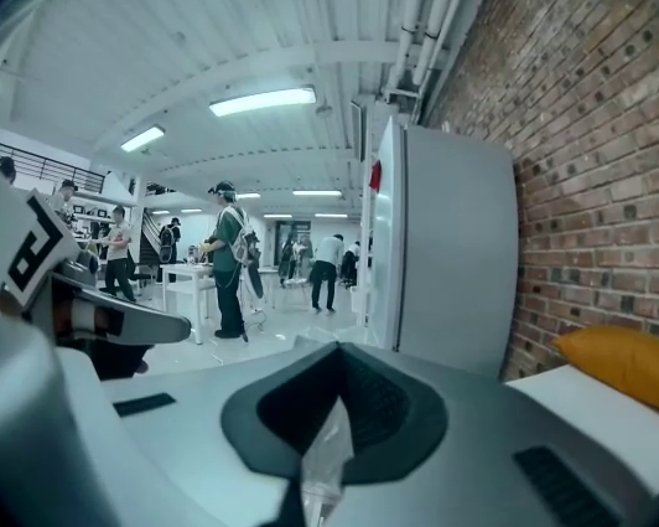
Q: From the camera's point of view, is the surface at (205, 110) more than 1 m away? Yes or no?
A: yes
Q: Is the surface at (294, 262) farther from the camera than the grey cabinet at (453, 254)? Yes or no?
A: yes
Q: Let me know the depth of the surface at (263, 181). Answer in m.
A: Maybe 3.8 m.
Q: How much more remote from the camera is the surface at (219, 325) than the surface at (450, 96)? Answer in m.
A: About 1.2 m further away.
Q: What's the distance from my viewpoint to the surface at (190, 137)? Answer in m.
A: The camera is 2.4 m from the surface at (190, 137).
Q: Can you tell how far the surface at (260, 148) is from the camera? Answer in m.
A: It's roughly 2.9 m from the lens.
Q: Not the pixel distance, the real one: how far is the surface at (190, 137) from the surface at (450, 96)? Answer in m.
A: Roughly 3.7 m.
